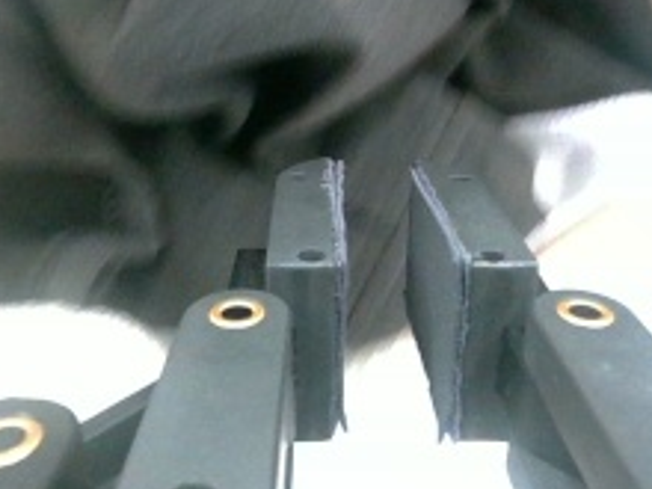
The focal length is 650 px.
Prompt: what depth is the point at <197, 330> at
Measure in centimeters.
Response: about 7.5 cm

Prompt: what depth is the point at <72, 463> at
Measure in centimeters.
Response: about 6.1 cm

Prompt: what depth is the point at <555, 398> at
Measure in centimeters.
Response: about 6.9 cm

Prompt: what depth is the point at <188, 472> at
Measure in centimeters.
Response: about 5.5 cm

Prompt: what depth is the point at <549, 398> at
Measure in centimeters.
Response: about 7.1 cm

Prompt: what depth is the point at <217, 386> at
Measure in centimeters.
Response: about 6.6 cm

